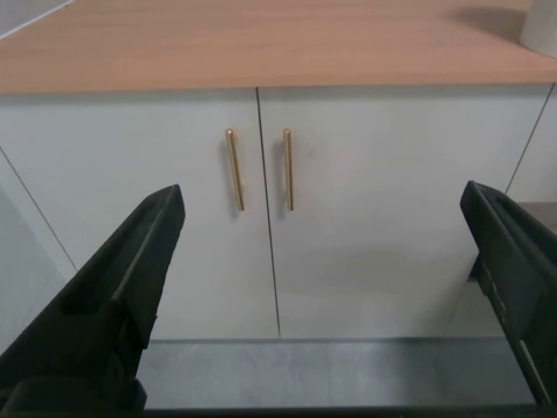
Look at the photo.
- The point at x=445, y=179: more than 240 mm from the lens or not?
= yes
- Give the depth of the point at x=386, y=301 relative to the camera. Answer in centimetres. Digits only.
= 74
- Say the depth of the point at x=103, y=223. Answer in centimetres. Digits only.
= 60
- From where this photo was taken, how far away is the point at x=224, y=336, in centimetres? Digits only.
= 85
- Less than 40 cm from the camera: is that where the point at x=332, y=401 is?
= no
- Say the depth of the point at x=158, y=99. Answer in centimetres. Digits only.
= 46
